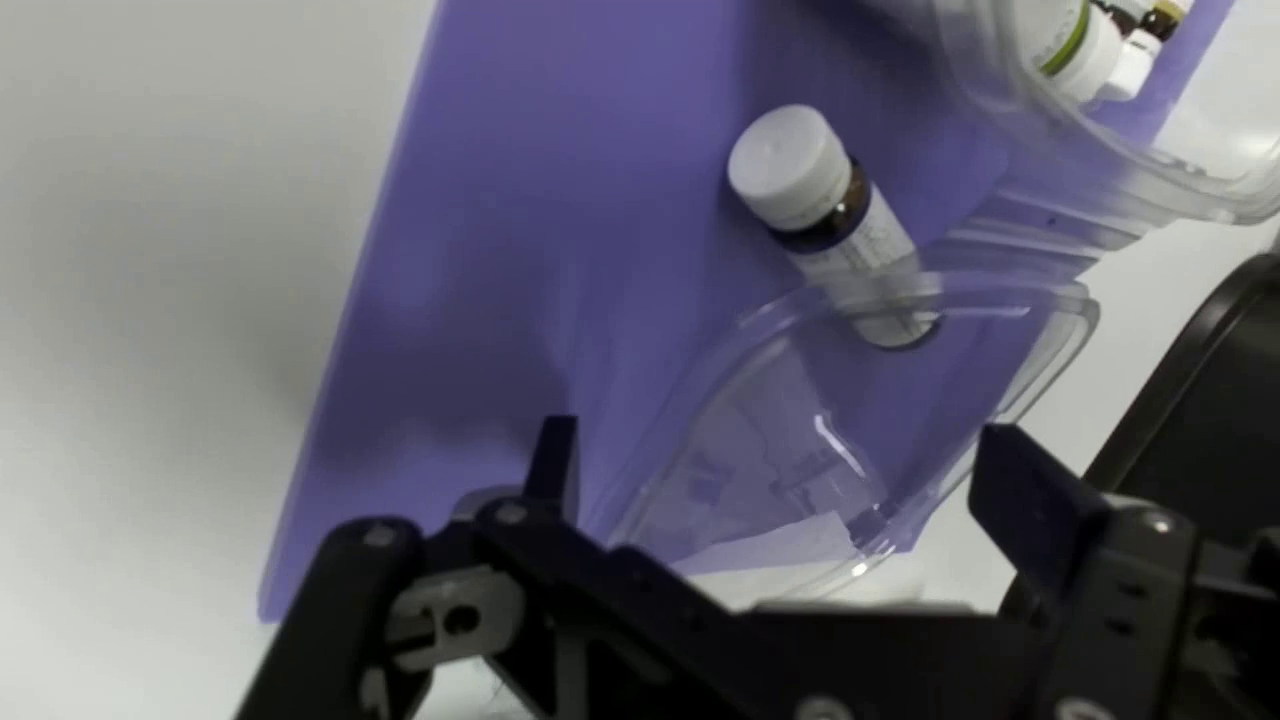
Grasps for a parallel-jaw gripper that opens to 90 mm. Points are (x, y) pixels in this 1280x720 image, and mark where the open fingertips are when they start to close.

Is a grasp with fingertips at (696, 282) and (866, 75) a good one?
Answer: Yes

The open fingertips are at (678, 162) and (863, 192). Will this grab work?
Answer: No

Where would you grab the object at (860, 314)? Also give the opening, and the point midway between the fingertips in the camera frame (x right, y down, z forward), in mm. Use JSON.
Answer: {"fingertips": [[781, 319], [892, 174]], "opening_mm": 45, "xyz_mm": [49, -29, 185]}

